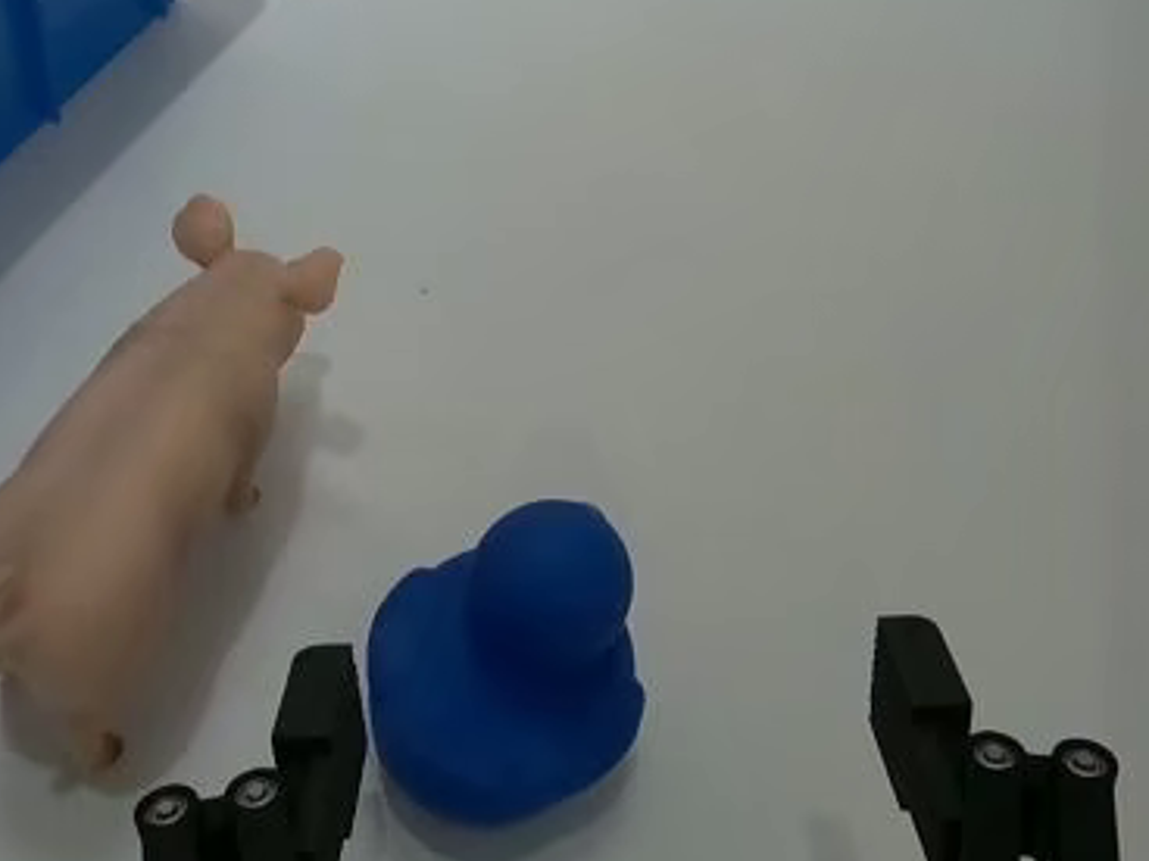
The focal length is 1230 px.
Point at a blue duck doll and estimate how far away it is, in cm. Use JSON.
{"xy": [504, 656], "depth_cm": 18.5}
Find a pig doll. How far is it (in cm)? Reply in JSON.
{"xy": [135, 481], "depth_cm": 17.6}
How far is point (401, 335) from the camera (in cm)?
26.7
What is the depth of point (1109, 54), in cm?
41.4
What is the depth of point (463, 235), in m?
0.29
